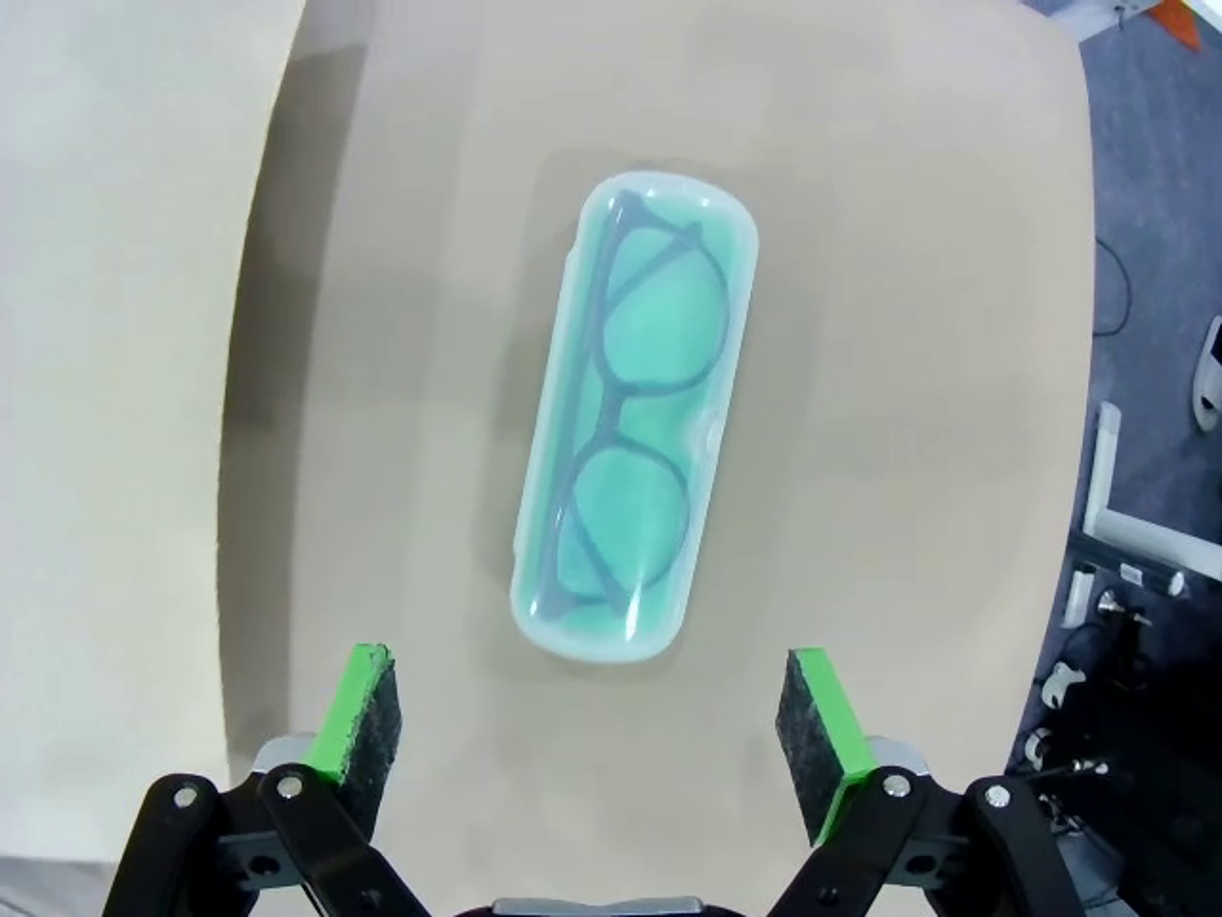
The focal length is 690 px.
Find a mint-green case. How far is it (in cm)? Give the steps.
Location: (631, 423)
Endpoints: (584, 659), (678, 176)
Size in the image = √((678 - 584)² + (659 - 176)²) = 492 px
Actual size ≈ 16.8 cm
Depth = focal length · actual size / size in the image = 690 · 16.8 / 492 = 23.6 cm
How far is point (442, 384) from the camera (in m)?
0.237
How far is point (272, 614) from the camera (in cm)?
24.6
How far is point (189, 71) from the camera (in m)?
0.158
